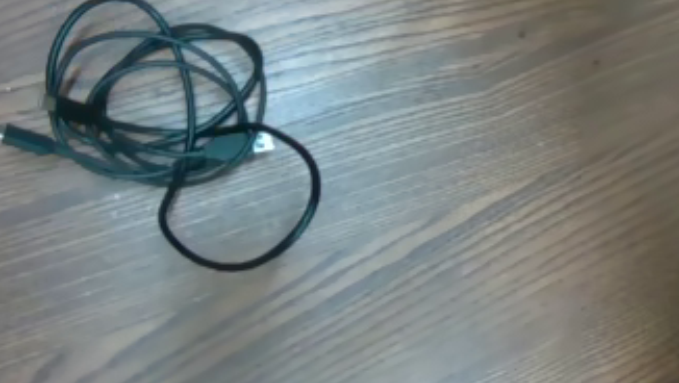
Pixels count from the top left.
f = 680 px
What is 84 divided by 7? 12
Work out how far the spot at pixel (457, 146) is from the camera's viewpoint. Give it in metres. Leave out the unit. 0.474
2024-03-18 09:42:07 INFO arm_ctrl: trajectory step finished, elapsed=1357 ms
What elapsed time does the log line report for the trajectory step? 1357 ms
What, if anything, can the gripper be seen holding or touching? Nothing; no gripper is visible
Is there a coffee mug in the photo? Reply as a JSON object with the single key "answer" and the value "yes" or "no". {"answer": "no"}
Could you estimate how far the spot at pixel (190, 356) is from the camera? Give it in metres. Leave out the unit. 0.450
Could you tell me how far apart the spot at pixel (625, 282) and the wood-grain desk located at (615, 148) really are? Give it in metres. Leave out the unit. 0.102
distance from camera to the wood-grain desk located at (615, 148)? Give it in metres. Leave out the unit. 0.489
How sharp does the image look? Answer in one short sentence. The image is somewhat soft and blurry.
